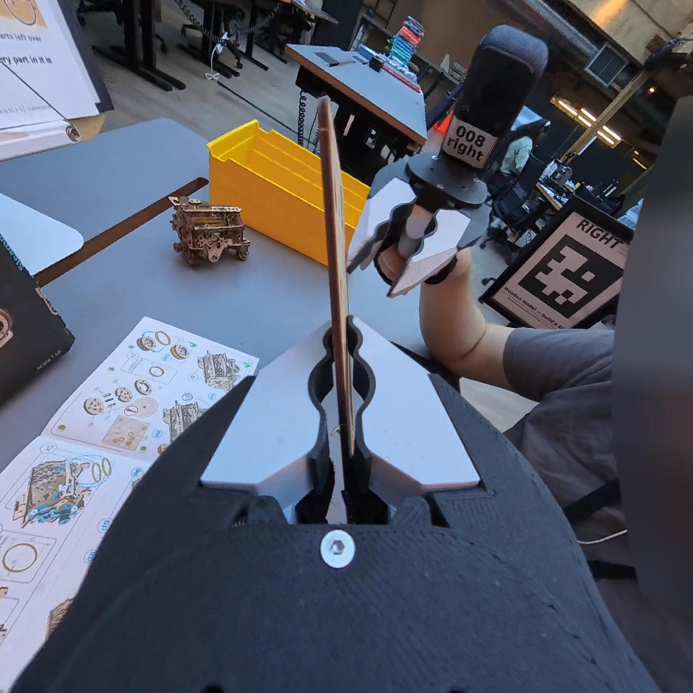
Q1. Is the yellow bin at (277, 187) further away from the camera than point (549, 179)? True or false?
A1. false

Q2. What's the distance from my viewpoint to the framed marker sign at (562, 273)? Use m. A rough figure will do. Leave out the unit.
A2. 0.72

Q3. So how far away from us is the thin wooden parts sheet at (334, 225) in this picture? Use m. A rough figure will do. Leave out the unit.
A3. 0.08

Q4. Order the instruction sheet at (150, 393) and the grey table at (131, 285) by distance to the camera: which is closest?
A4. instruction sheet

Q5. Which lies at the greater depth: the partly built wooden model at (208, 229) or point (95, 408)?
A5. partly built wooden model at (208, 229)

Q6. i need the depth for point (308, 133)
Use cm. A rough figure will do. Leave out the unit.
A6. 317

